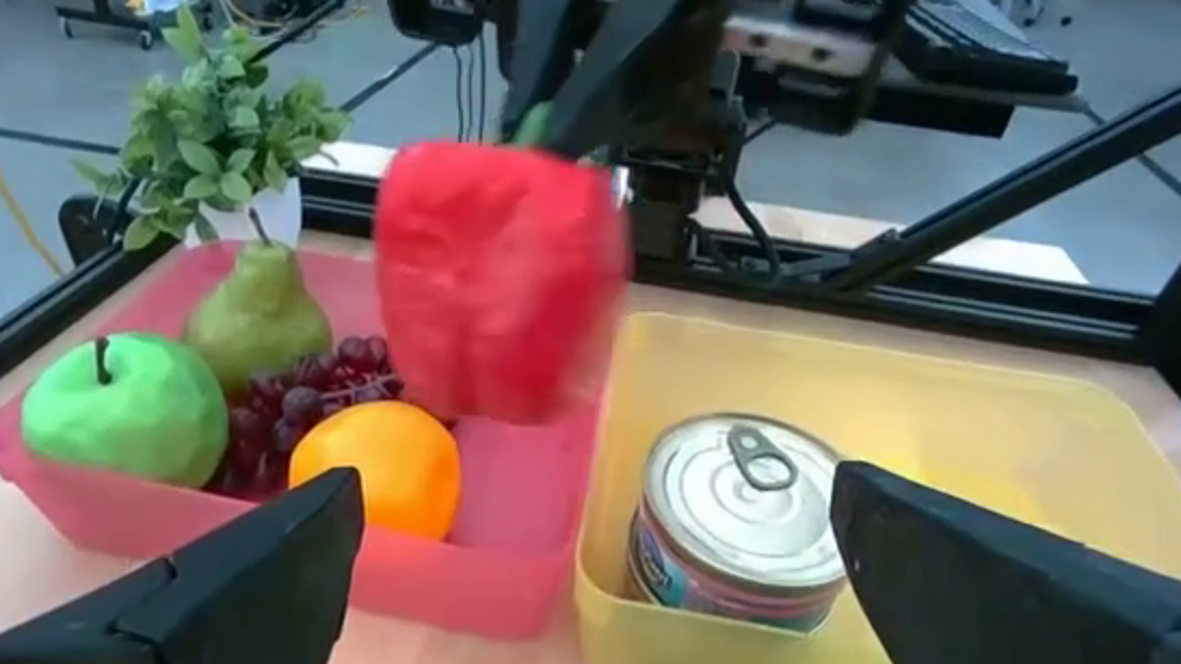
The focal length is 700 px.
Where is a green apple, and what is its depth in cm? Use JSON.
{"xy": [124, 412], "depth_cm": 28.6}
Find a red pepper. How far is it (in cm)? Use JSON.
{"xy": [505, 254], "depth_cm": 17.6}
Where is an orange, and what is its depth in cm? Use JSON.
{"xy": [383, 437], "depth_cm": 29.6}
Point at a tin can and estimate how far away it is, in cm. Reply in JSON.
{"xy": [734, 556], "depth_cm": 23.8}
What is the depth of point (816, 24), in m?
0.223
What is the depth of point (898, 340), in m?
0.491
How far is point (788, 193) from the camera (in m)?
2.558
